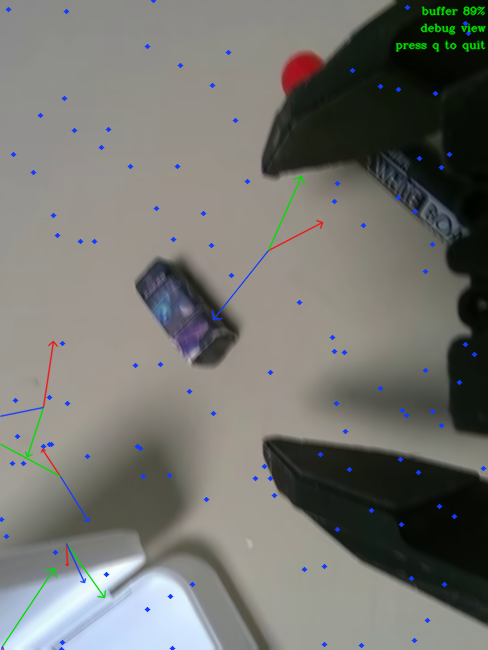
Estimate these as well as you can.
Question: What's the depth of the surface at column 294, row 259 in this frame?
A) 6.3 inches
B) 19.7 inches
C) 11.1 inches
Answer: A) 6.3 inches

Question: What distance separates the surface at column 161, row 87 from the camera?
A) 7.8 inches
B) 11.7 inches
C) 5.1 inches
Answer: A) 7.8 inches

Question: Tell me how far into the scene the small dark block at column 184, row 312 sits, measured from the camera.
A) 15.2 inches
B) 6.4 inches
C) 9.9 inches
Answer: B) 6.4 inches

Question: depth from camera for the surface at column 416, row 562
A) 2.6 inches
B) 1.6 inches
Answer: A) 2.6 inches

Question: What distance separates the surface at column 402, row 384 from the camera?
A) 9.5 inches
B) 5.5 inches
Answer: B) 5.5 inches

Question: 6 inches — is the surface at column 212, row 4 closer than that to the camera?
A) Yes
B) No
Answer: B) No

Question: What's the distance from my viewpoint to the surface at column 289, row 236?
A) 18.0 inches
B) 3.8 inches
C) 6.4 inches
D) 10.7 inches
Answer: C) 6.4 inches

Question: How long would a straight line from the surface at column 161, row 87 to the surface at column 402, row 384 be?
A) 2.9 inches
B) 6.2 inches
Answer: B) 6.2 inches

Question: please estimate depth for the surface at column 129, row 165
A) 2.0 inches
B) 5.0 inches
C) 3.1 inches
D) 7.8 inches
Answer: D) 7.8 inches

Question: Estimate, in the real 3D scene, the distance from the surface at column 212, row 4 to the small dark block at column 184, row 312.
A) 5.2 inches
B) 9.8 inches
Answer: A) 5.2 inches

